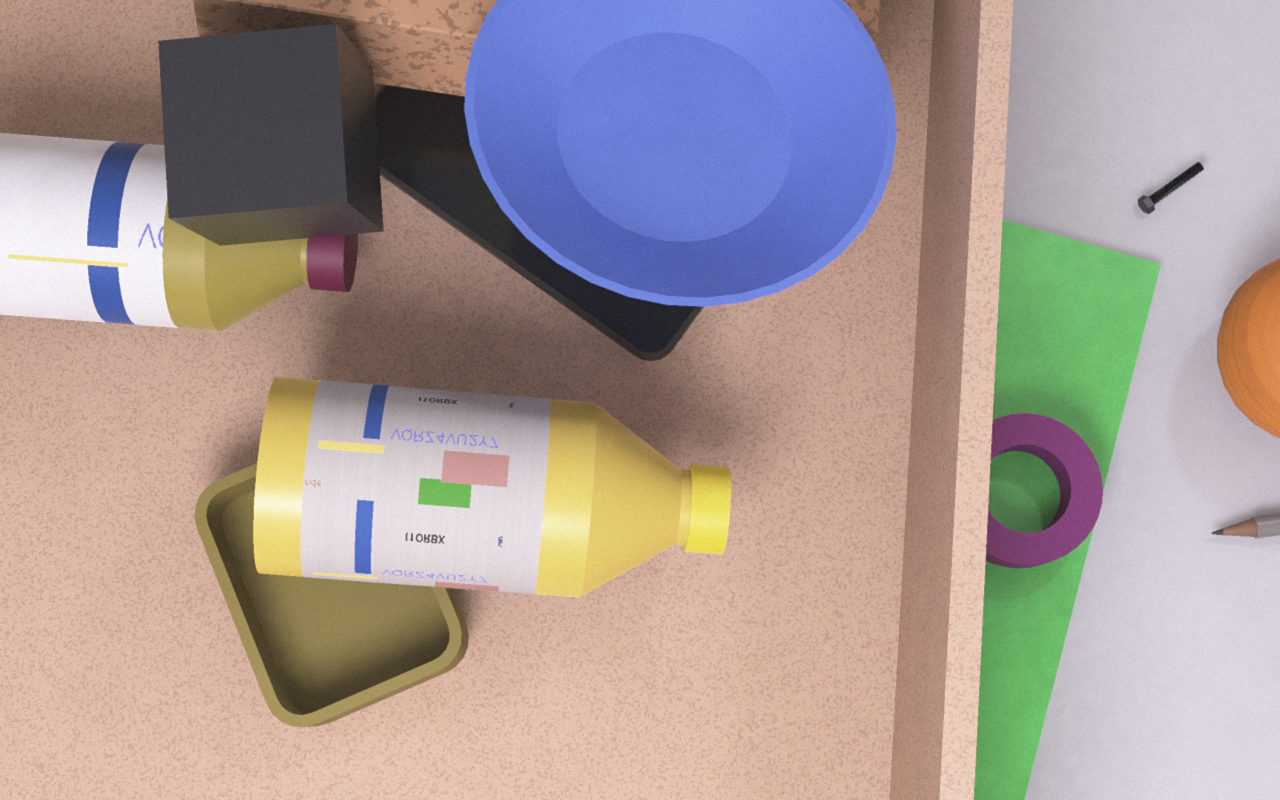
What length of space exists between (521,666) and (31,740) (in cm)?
17.8

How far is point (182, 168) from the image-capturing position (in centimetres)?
61.1

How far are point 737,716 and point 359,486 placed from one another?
171 millimetres

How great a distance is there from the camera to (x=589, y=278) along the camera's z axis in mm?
597

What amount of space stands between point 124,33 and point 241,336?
127mm

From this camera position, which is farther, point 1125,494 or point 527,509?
point 1125,494

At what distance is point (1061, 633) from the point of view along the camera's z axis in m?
0.71

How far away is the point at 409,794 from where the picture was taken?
697 mm

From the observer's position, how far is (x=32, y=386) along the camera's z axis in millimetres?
721

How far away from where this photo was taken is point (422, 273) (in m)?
0.73

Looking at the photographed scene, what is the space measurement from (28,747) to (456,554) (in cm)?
19.0

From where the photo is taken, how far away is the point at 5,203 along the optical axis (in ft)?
2.18

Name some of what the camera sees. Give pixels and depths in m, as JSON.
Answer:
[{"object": "plate", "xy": [682, 138], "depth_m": 0.640}, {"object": "bottle", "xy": [468, 490], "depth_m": 0.625}]

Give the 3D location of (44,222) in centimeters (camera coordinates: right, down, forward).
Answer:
(-20.4, -6.1, 66.4)

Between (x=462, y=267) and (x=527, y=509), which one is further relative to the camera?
(x=462, y=267)

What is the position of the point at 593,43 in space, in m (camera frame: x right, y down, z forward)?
(-0.015, -0.119, 0.647)

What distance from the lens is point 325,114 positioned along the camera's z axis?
609 mm
